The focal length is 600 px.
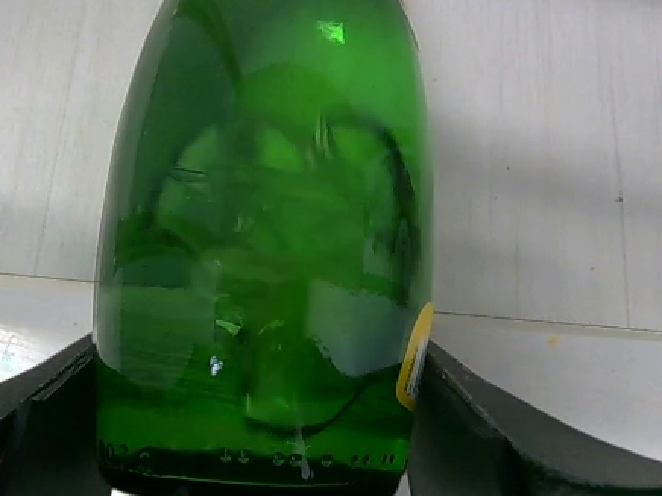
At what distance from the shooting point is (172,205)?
9.5cm

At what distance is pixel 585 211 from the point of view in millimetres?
184

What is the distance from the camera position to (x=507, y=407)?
95mm

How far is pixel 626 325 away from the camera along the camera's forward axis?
0.177 m

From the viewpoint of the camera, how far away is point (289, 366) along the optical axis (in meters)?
0.092

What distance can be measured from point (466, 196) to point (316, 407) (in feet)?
0.335

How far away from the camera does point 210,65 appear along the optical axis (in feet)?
0.326

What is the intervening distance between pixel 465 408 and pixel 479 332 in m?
0.148

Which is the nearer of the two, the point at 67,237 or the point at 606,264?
the point at 67,237

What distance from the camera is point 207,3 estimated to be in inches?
4.10

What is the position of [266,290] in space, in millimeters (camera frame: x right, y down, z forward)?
(-10, 7, 92)

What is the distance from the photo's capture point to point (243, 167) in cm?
9.4

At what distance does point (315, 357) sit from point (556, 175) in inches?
4.79

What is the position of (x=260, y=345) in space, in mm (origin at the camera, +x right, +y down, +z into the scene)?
(-11, 15, 92)

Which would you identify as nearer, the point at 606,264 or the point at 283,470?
the point at 283,470

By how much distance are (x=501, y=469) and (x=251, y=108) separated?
2.56 inches

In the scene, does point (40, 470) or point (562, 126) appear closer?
point (40, 470)

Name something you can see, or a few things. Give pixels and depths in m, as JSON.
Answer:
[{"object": "green bottle", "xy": [263, 235], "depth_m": 0.093}]
